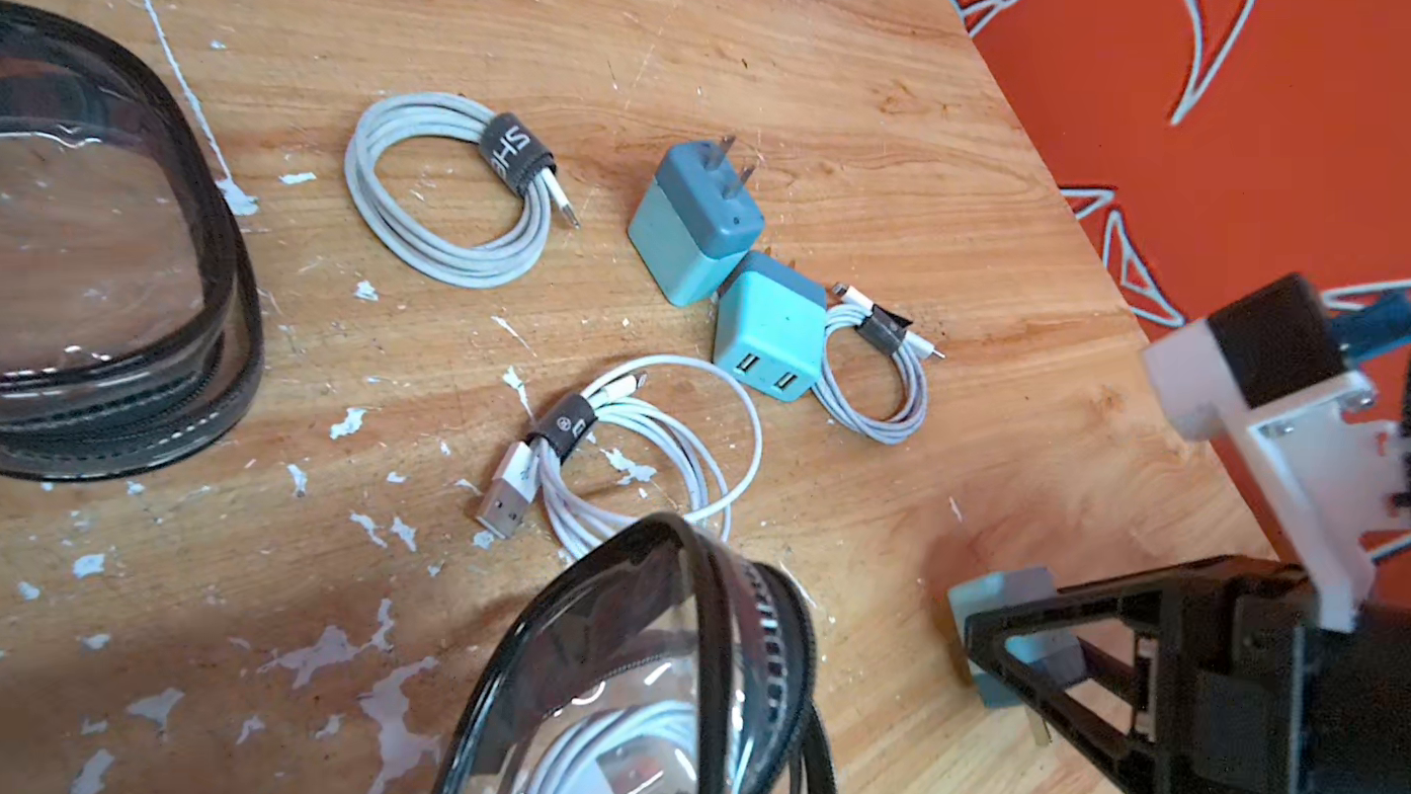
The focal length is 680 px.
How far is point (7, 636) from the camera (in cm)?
14.5
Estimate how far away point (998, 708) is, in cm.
27.5
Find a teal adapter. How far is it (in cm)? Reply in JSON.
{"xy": [698, 217], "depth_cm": 25.1}
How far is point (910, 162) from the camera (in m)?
0.431
